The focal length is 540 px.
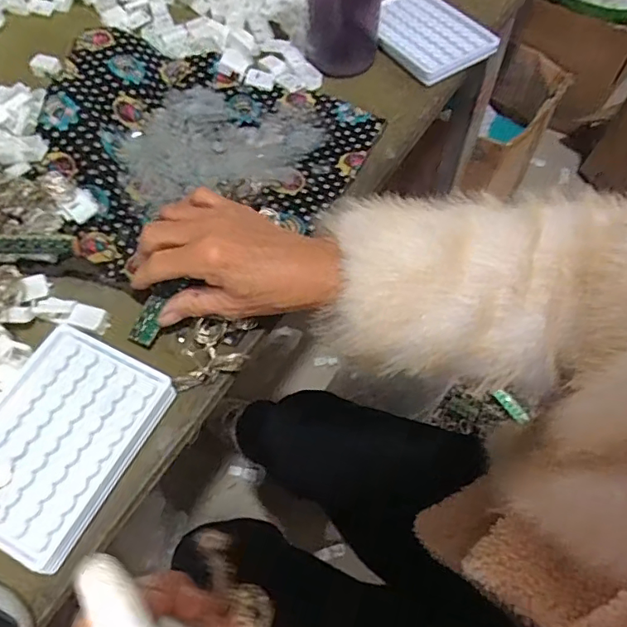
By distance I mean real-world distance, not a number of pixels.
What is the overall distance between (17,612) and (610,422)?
34.8 centimetres

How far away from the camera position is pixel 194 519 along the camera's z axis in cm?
97.7

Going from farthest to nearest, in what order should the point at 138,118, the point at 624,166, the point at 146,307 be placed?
the point at 624,166 → the point at 138,118 → the point at 146,307

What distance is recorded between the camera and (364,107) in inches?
19.93

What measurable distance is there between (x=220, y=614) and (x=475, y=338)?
0.735ft

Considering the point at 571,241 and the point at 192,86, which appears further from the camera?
the point at 192,86

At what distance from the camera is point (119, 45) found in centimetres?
51.3

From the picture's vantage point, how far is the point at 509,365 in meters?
0.365

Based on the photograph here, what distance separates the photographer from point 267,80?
1.737 feet

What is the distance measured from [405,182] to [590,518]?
33.86 inches

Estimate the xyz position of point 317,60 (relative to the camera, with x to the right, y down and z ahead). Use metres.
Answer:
(0.004, -0.251, 0.532)

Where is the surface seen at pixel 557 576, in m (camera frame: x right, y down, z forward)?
(0.132, 0.142, 0.289)

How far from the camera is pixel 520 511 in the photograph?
0.336m

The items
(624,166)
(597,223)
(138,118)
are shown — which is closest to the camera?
(597,223)

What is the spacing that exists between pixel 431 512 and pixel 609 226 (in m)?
0.266

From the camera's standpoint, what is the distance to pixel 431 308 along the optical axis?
0.353 m

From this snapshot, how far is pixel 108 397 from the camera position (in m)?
0.352

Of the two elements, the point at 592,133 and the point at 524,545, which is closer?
the point at 524,545

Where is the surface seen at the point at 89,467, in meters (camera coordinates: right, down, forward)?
(-0.138, 0.095, 0.331)

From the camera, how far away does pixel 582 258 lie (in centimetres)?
33.7

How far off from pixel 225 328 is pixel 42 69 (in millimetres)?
373

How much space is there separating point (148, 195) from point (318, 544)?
2.421ft

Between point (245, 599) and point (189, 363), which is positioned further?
point (189, 363)
